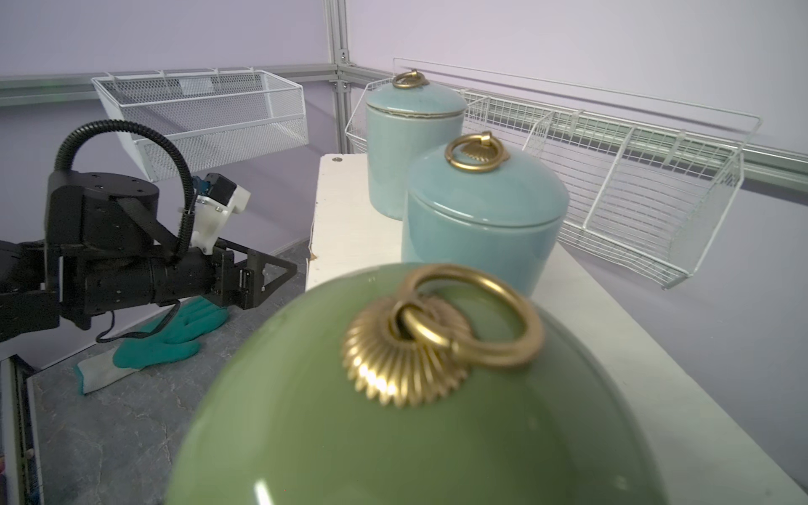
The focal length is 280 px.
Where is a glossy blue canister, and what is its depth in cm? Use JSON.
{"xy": [486, 198], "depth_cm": 10.8}
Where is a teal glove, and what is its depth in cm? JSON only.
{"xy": [169, 346], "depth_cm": 49.8}
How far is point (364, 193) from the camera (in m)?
0.281
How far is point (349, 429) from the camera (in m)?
0.066
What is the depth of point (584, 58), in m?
0.396
